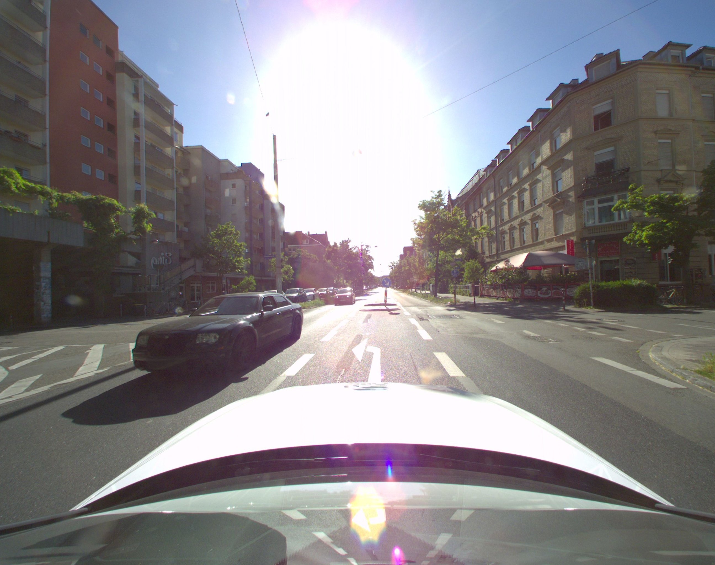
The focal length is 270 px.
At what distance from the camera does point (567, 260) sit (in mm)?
19512

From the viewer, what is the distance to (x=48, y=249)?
54.7 ft

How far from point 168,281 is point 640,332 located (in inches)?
1145

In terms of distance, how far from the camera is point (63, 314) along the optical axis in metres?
22.1

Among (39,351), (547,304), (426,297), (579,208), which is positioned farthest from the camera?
(426,297)

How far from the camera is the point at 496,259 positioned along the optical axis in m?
35.5

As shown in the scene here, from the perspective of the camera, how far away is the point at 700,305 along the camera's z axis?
13.4 meters

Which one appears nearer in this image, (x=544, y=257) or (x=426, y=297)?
(x=544, y=257)

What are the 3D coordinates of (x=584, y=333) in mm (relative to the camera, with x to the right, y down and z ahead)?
(6232, 1466, 7517)

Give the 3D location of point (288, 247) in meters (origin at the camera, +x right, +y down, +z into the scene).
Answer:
(-20.34, -9.17, 73.51)

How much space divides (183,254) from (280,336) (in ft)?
136

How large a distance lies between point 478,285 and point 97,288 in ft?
114

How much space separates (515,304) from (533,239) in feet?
44.9

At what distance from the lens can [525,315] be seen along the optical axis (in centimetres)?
1153

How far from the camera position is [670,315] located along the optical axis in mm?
10580

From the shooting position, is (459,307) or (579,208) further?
(579,208)

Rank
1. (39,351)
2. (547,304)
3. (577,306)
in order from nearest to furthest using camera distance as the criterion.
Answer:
(39,351), (577,306), (547,304)

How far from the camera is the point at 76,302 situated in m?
22.1

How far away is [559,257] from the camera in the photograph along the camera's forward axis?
65.7ft

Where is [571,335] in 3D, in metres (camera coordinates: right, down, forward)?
(5.78, 1.47, 7.40)

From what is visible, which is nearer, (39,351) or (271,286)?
(39,351)

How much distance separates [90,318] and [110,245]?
215 inches

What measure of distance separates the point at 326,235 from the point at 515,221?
56.6 metres
